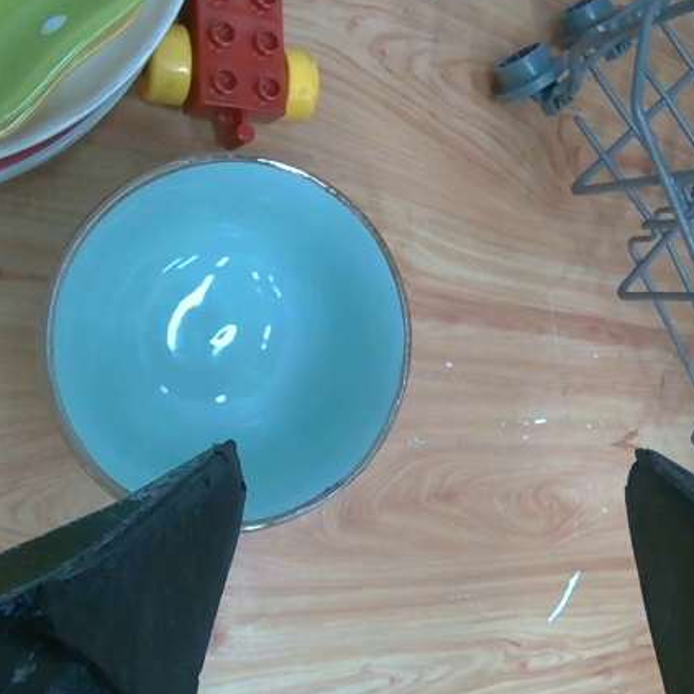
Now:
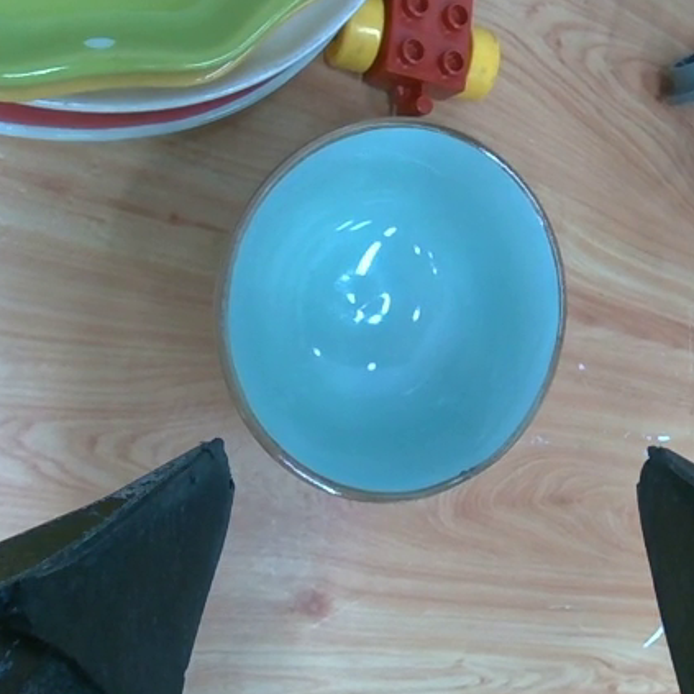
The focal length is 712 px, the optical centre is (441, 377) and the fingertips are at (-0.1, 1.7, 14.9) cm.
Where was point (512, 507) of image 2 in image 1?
[398, 510]
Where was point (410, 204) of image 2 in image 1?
[241, 233]
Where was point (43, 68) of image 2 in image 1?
out of view
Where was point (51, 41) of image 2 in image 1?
out of view
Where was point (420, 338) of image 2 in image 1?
[272, 363]
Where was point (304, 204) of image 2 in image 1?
[129, 245]
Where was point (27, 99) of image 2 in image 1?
out of view
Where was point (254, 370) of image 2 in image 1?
[94, 419]
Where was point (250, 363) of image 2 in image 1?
[86, 413]
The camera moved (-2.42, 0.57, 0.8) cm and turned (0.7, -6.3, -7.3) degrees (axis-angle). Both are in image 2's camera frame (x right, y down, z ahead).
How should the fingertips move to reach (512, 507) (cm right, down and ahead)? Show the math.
Same point in image 1: (398, 510)
Lens distortion: small
With the camera's turn undone = (398, 510) rotated by (-0.7, 6.3, 7.3) degrees = (459, 517)
Parallax in x = 459 - 512 = -53 px
Pixels from centre = 459 - 441 = 18 px
Depth = (focal length · move right - pixels from centre · move ahead) / parallax = (712 · (-2.42) - 18 · 0.8) / (-53) = (-1723.04 - 14.4) / (-53) = -1737.44 / (-53) = 32.8 cm
Right of the camera = (x - centre x) · depth / focal length = (512 - 441) · 32.8 / 712 = 3.3 cm
Down from the camera = (y - centre y) · depth / focal length = (507 - 377) · 32.8 / 712 = 6.0 cm
From the fingertips = (right, down, depth) - fingertips = (3.3, 6.0, 32.8) - (-0.1, 1.7, 14.9) = (3.4, 4.3, 17.9) cm
Between the fingers? no
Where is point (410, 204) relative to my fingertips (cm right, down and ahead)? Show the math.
Same point in image 1: (241, 233)
Lens distortion: small
With the camera's turn undone = (241, 233) rotated by (-0.7, 6.3, 7.3) degrees = (342, 226)
Parallax in x = 342 - 410 = -68 px
Pixels from centre = 342 - 441 = -99 px
Depth = (focal length · move right - pixels from centre · move ahead) / parallax = (712 · (-2.42) - (-99) · 0.8) / (-68) = (-1723.04 - (-79.2)) / (-68) = -1643.84 / (-68) = 24.2 cm
Right of the camera = (x - centre x) · depth / focal length = (410 - 441) · 24.2 / 712 = -1.1 cm
Down from the camera = (y - centre y) · depth / focal length = (204 - 377) · 24.2 / 712 = -5.9 cm
From the fingertips = (right, down, depth) - fingertips = (-1.1, -5.9, 24.2) - (-0.1, 1.7, 14.9) = (-1.0, -7.6, 9.3) cm
Between the fingers? no
